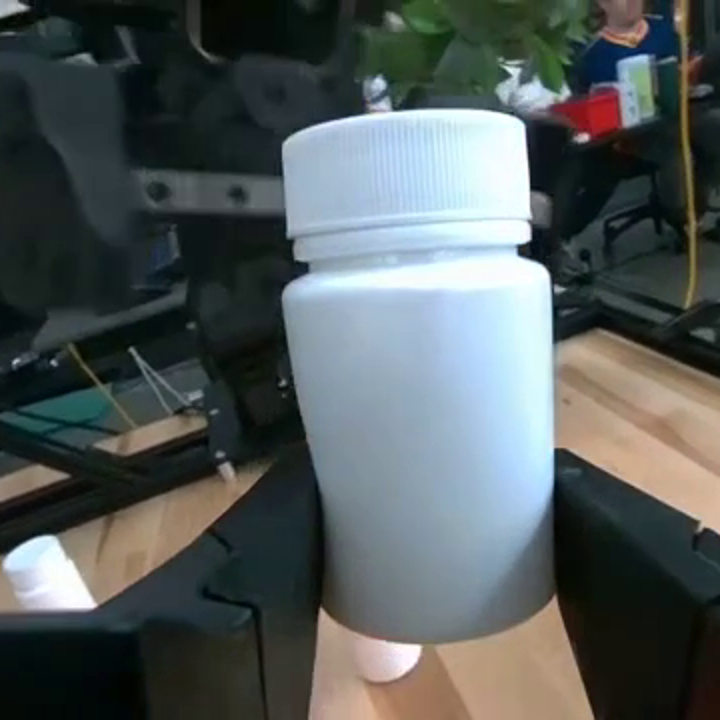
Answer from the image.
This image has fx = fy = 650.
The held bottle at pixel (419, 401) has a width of 1.4 inches.
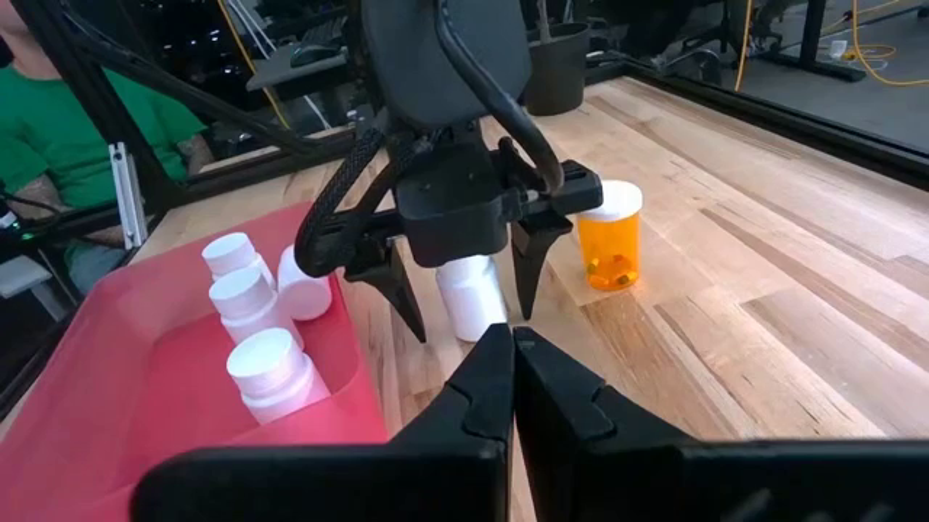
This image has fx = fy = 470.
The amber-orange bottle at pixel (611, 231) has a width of 1.6 inches.
